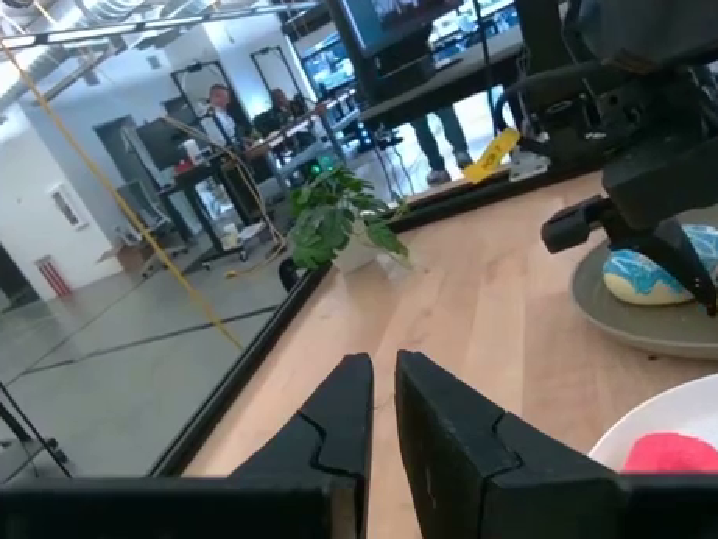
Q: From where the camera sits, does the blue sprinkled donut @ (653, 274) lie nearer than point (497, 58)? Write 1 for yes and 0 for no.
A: 1
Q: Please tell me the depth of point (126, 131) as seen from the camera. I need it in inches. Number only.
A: 179.3
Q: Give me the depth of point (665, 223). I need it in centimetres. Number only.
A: 33.4
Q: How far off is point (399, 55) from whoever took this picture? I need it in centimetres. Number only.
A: 121.2
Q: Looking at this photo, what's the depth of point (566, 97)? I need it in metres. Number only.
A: 0.652
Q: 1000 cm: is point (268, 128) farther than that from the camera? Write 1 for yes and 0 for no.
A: 0
